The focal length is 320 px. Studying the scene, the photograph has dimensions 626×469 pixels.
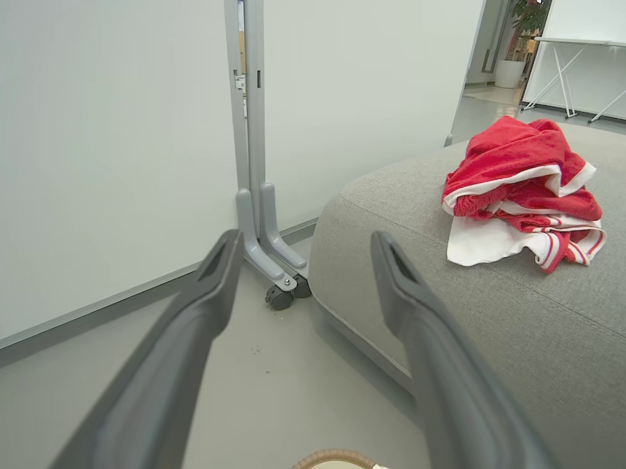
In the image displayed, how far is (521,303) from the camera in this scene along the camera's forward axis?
1.203 feet

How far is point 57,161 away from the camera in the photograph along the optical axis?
0.487 meters

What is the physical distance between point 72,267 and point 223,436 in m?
0.412

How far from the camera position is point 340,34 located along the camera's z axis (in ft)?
2.485

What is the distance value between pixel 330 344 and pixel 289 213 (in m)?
0.386

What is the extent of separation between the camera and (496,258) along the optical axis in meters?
0.386

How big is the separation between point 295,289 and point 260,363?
184 millimetres

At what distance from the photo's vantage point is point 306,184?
0.905 m

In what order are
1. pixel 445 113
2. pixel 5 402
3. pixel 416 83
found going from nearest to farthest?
pixel 5 402 → pixel 416 83 → pixel 445 113

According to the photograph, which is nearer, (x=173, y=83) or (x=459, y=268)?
(x=459, y=268)

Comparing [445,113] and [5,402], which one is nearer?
[5,402]

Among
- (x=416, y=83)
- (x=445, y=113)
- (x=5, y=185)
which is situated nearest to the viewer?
(x=5, y=185)

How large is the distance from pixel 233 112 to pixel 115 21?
25.7 cm

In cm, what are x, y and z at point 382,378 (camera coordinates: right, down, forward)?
(13.4, 27.7, 62.5)

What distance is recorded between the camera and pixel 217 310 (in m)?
0.079

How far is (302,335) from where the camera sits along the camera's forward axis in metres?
0.697

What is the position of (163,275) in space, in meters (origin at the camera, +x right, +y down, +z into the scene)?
(-0.340, 0.095, 0.715)

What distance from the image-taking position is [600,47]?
2713mm

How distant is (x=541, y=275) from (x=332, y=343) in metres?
0.423

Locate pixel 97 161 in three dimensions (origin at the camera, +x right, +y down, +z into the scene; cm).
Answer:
(-37.5, -12.7, 52.8)

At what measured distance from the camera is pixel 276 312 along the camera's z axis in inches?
29.25

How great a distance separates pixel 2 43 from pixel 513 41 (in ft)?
16.953

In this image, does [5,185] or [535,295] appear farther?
[5,185]
